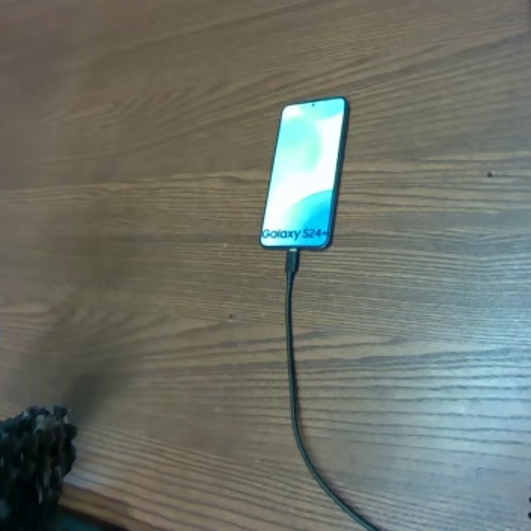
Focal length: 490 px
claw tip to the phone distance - 42.5 centimetres
